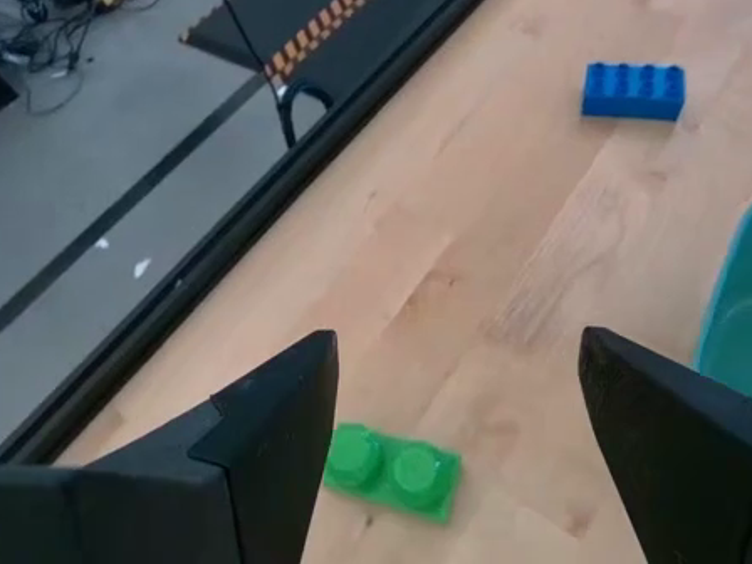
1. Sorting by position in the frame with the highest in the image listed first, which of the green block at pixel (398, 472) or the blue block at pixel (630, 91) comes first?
the blue block
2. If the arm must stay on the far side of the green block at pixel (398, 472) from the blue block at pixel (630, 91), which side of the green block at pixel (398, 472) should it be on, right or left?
left
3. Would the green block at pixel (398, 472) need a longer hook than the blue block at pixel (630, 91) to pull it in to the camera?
no
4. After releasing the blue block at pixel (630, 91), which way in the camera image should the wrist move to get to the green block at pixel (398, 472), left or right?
left
